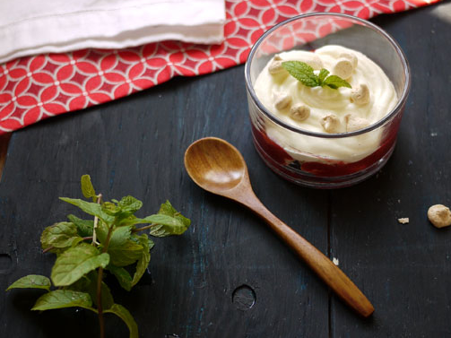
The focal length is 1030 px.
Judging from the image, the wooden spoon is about 5.3 inches long.
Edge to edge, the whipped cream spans 2.9 inches.
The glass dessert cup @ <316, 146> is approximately 3.3 inches in width.
